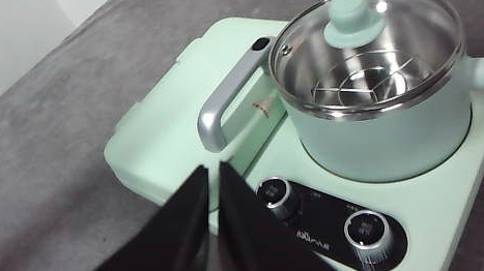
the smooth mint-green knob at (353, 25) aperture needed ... 0.04 meters.
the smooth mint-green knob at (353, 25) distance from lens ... 0.38 meters.
